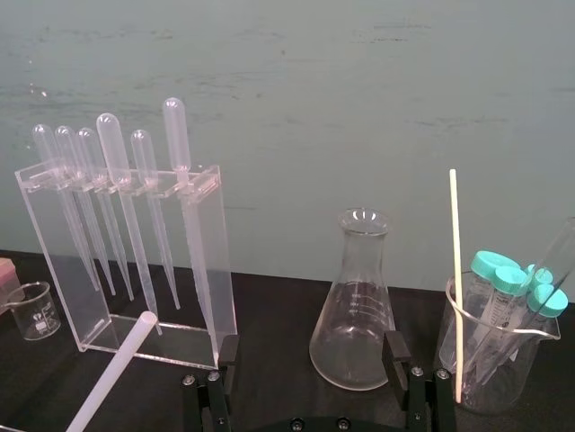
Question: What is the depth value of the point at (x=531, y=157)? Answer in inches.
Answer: 23

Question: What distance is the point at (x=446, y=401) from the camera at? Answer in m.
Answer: 0.14

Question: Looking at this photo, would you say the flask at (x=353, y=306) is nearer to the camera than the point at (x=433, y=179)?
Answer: Yes.

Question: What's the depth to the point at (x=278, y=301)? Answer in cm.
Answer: 42

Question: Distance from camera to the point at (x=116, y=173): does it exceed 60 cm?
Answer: No.

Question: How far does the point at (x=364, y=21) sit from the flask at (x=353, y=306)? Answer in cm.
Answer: 46

